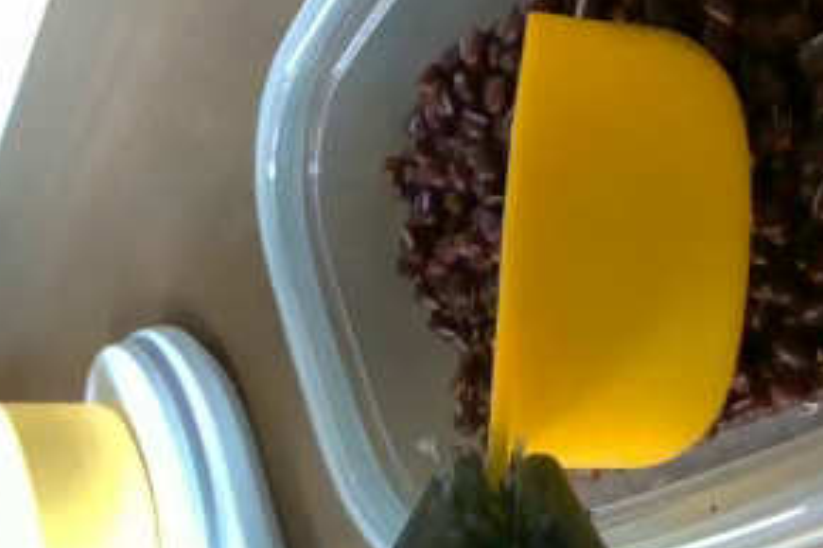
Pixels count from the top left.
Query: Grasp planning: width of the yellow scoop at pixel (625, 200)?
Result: 3 cm
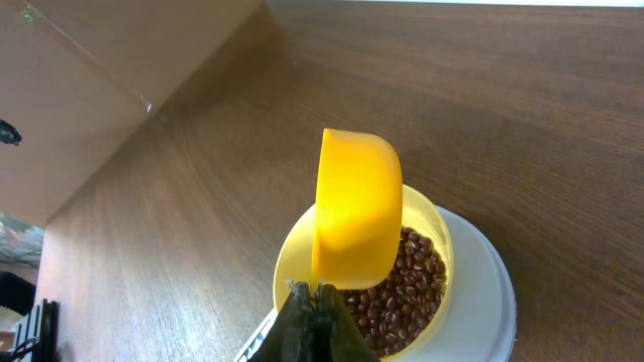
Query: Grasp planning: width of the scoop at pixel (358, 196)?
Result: 3 cm
